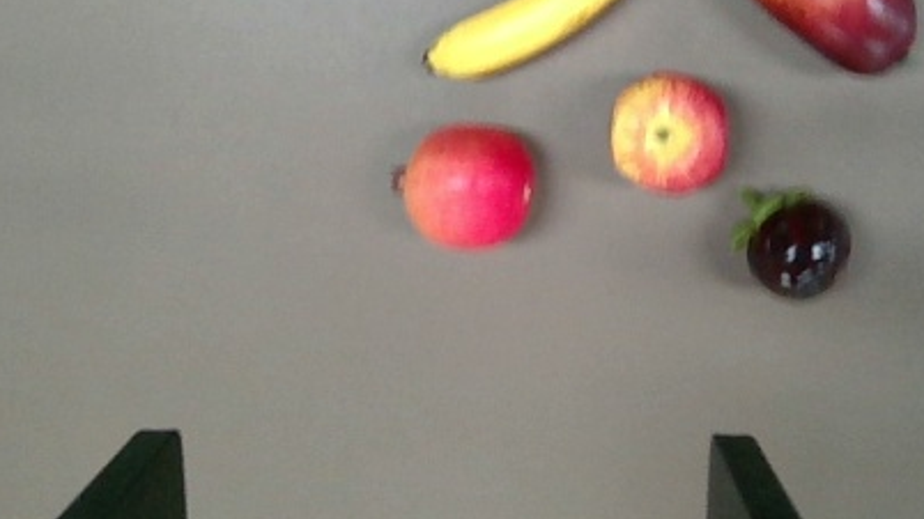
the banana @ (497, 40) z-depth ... 0.54 m
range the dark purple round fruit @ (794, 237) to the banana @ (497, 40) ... 0.21 m
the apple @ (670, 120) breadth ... 0.06 m
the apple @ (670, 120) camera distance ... 0.49 m
